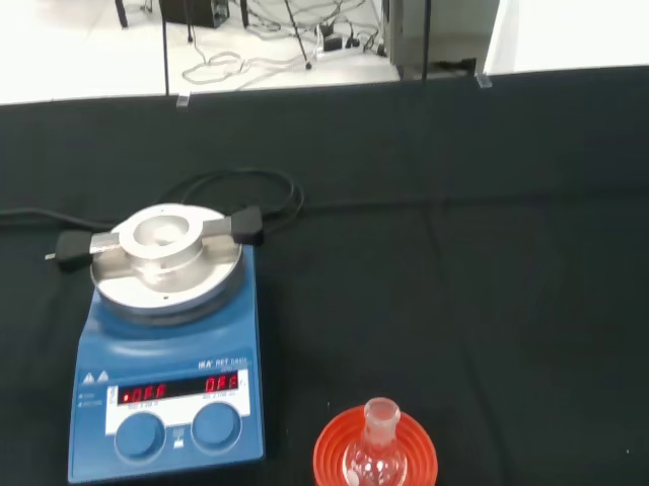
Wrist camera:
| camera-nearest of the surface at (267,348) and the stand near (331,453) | the stand near (331,453) |
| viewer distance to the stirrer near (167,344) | 55.6 centimetres |
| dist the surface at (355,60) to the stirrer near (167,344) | 223.0 centimetres |
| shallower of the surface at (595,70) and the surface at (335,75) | the surface at (595,70) |
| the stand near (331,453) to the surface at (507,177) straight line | 48.3 centimetres |
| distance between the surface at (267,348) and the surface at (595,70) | 77.1 centimetres |
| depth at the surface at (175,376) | 53.9 centimetres |
